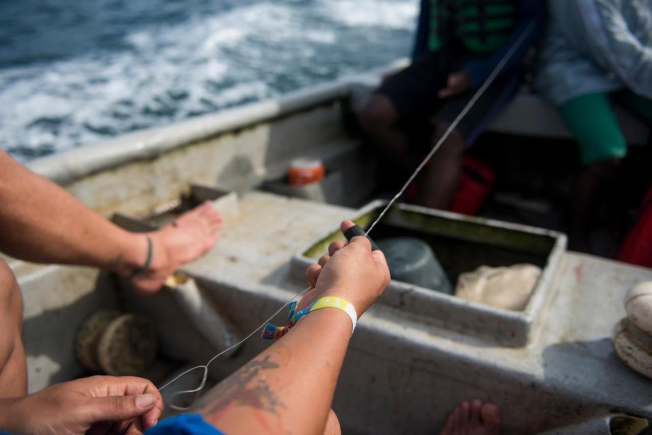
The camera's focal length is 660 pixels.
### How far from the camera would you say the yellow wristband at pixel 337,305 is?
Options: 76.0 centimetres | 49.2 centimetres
76.0 centimetres

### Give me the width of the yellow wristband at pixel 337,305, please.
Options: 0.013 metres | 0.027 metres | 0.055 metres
0.013 metres

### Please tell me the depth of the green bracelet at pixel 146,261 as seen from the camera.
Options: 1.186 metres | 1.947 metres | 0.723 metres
1.186 metres

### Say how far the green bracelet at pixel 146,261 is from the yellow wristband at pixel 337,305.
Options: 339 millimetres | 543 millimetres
543 millimetres

